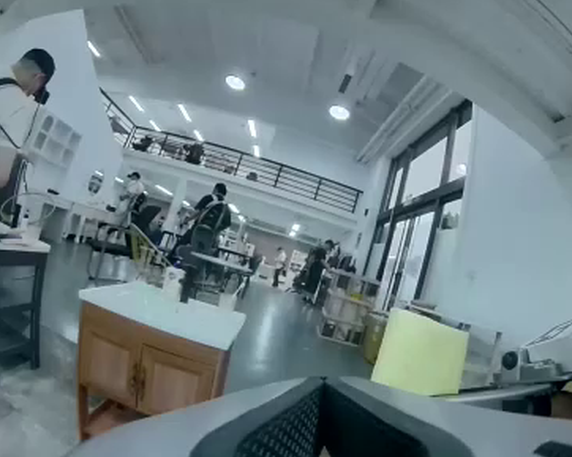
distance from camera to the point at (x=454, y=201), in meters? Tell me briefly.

It's roughly 3.26 meters from the lens.

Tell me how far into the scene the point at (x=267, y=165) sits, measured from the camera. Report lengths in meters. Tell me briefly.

Approximately 6.90 meters.

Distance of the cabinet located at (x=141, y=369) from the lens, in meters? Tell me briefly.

It's 0.73 meters away.

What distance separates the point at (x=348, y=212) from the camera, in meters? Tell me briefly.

The depth is 6.58 meters.

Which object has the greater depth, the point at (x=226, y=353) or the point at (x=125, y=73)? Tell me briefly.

the point at (x=125, y=73)

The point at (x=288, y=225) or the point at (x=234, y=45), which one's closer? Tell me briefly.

The point at (x=234, y=45), by the look of it.

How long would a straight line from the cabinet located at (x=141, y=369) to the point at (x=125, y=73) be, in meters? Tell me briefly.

Just about 7.00 meters.

